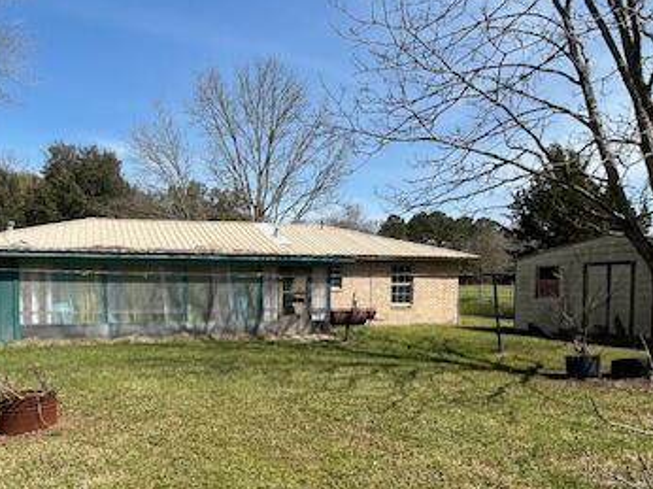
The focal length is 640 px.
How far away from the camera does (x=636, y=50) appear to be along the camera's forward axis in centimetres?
991

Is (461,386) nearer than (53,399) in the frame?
No

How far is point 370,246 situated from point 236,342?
8448mm

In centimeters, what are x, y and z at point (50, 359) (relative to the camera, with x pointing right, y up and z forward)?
(-533, -221, 1171)

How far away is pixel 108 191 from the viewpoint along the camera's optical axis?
36716mm

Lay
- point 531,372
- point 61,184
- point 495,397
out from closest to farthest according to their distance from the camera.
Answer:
point 495,397 → point 531,372 → point 61,184

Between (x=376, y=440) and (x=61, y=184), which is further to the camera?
(x=61, y=184)

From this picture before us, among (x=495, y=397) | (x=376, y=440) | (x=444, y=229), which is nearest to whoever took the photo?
(x=376, y=440)

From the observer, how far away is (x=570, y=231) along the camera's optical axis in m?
29.1

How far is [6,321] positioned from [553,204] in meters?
12.1

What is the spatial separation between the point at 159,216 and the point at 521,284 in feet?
75.2

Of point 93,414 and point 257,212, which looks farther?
point 257,212

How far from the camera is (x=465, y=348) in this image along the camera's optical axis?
14.8 meters

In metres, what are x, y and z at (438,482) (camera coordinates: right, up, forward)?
(0.92, -1.96, 5.14)

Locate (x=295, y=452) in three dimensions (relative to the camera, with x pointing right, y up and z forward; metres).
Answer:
(-0.30, -1.98, 5.88)

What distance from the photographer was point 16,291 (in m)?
14.5

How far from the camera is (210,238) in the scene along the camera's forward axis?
61.9 ft

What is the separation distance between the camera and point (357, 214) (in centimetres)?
4988

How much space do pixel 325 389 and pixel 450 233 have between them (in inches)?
1444

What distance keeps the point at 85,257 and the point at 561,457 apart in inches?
481

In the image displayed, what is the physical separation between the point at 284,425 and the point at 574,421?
3.36 meters

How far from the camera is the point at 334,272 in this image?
69.0 ft

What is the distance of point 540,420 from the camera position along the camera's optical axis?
24.5ft
